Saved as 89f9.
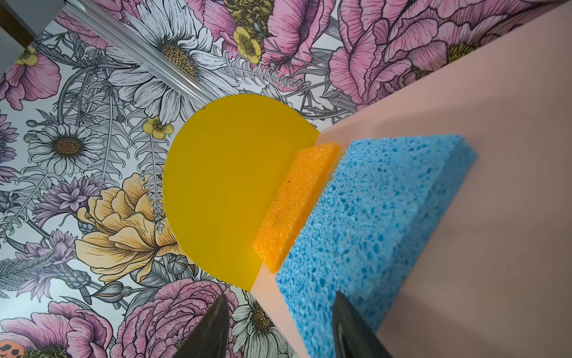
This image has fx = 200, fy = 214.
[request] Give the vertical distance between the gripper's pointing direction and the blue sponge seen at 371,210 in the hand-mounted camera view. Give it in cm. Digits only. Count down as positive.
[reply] -2.9
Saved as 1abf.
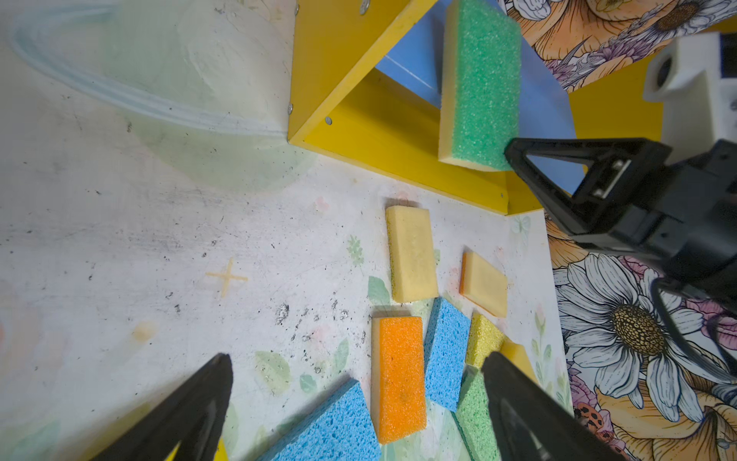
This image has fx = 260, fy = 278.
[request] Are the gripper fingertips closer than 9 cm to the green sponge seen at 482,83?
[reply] no
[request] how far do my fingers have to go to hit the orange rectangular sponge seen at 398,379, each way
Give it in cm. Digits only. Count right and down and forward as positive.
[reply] 4.7, 19.1, 12.4
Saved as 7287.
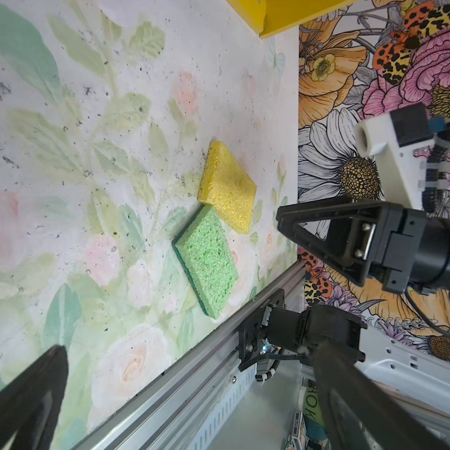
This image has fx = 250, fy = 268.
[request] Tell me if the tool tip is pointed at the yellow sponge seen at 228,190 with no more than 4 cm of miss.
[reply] no
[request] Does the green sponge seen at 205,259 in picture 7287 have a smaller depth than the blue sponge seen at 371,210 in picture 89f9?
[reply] no
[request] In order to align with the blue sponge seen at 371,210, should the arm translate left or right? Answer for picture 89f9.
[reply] right
